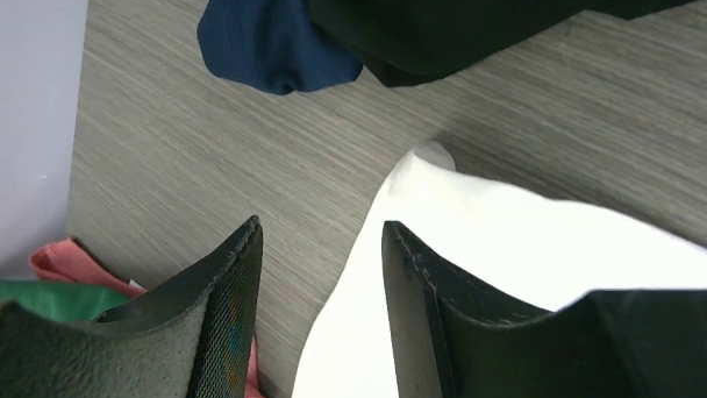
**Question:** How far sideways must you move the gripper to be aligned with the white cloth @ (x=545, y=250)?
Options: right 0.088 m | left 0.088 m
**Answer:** right 0.088 m

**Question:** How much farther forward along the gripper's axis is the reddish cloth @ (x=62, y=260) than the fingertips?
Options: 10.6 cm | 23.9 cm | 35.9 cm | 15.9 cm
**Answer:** 10.6 cm

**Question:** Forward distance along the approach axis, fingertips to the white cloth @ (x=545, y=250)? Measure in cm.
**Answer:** 1.2 cm

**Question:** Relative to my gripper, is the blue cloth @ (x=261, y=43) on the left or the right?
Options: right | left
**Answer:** left

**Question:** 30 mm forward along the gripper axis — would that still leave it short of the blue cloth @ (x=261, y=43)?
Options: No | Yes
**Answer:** Yes

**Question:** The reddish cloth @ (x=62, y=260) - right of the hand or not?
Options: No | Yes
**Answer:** No

